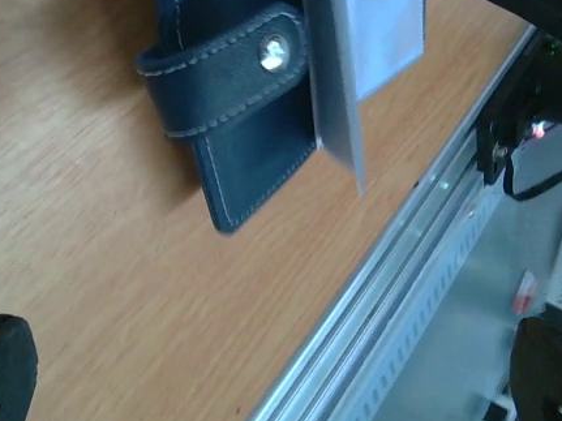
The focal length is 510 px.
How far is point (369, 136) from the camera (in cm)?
24.1
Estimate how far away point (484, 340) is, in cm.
54.9
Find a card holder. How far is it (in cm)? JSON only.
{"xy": [224, 73], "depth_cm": 11.5}
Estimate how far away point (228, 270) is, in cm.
18.7
